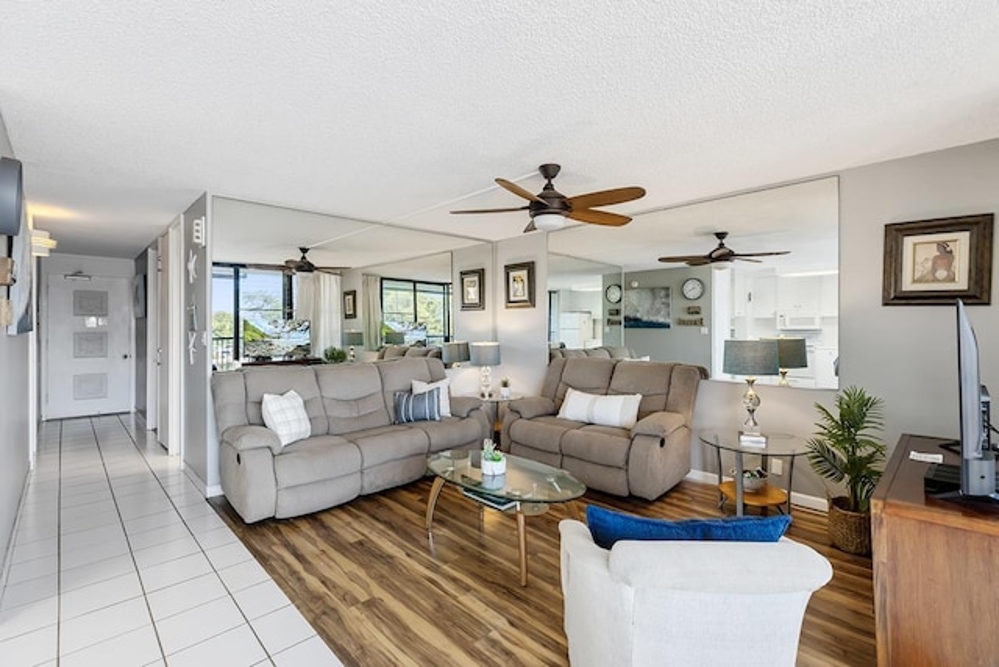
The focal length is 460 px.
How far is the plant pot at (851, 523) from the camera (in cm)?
271.5
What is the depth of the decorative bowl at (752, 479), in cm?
329.7
